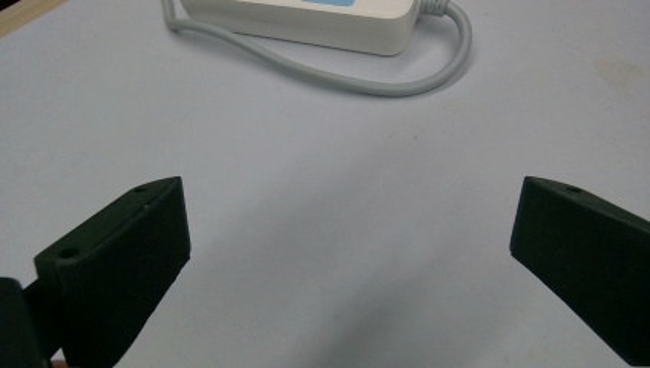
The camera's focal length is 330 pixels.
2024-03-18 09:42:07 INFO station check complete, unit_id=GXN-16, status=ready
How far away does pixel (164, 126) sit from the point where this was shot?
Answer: approx. 0.210 m
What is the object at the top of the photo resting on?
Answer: On a flat white surface
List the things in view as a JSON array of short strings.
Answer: ["white box-shaped device", "grey cable", "white surface", "black gripper fingers"]
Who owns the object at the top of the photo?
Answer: The photo doesn't show who owns it, so I can't tell.
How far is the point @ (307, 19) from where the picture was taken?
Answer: approx. 0.204 m
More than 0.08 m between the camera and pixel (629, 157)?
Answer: yes
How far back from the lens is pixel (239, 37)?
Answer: approx. 0.218 m
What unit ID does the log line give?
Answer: GXN-16
